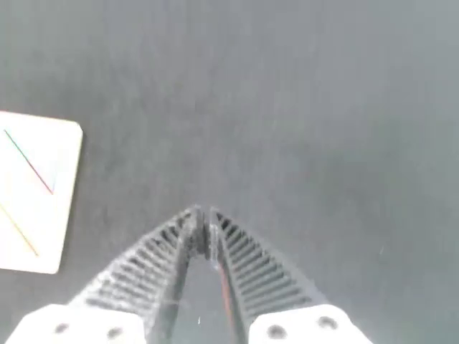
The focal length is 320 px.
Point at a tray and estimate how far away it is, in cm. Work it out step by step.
Position in the image: (43, 137)
Opposite edges: (25, 271), (42, 116)
Size in pixels = √((42 − 25)² + (271 − 116)²) = 156 px
True size ≈ 12.9 cm
Depth = focal length × true size / size in pixels = 320 × 12.9 / 156 = 26.5 cm
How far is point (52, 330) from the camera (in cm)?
7.2
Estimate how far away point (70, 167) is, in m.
0.278
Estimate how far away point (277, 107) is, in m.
0.311
